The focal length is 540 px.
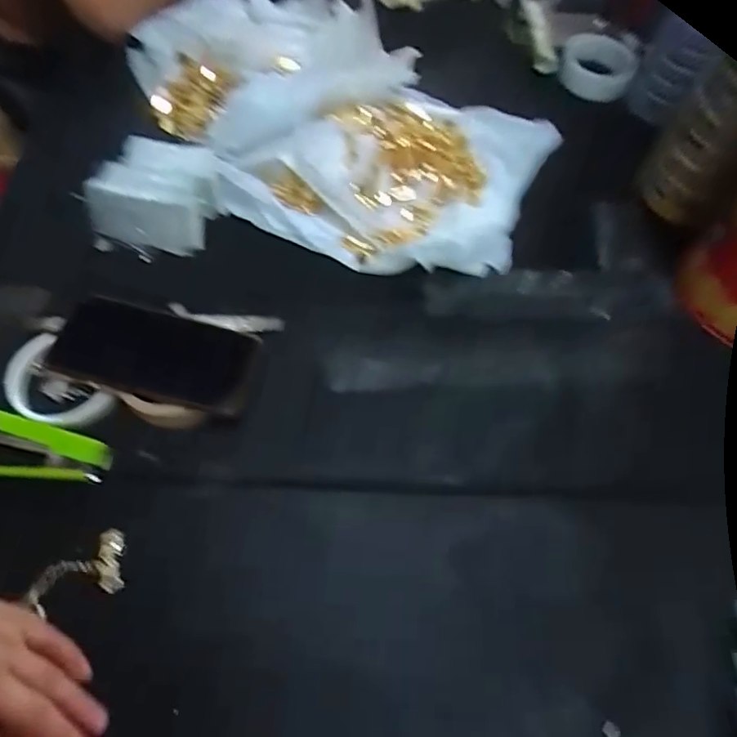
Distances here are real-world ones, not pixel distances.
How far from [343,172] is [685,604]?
0.496 meters

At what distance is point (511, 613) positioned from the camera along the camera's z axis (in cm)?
45.8

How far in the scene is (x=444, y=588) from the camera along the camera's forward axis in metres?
0.456

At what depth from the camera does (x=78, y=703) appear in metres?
0.364

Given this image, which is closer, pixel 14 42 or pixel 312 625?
pixel 312 625

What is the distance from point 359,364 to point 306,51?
0.406 m

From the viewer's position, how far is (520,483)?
0.458 metres

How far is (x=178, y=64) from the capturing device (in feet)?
2.137

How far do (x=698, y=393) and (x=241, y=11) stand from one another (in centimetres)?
66.4

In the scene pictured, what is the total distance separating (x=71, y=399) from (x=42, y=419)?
0.102ft

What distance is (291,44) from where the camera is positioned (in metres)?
0.650

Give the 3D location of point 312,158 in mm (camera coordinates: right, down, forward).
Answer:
(-58, -217, 561)

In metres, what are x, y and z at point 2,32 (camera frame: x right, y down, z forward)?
(-0.502, -0.460, 0.743)

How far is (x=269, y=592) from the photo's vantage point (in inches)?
17.65

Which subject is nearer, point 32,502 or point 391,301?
point 32,502

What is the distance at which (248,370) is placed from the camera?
0.495m

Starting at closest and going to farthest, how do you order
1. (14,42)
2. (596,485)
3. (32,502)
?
(32,502), (596,485), (14,42)

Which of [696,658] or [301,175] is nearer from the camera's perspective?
[696,658]

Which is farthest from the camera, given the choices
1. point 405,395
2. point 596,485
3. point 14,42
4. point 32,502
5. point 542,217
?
point 14,42

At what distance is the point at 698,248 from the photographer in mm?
554

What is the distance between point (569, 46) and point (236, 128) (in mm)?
445

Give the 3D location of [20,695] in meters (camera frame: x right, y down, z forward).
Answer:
(-0.222, 0.209, 0.347)

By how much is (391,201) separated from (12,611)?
1.552 feet
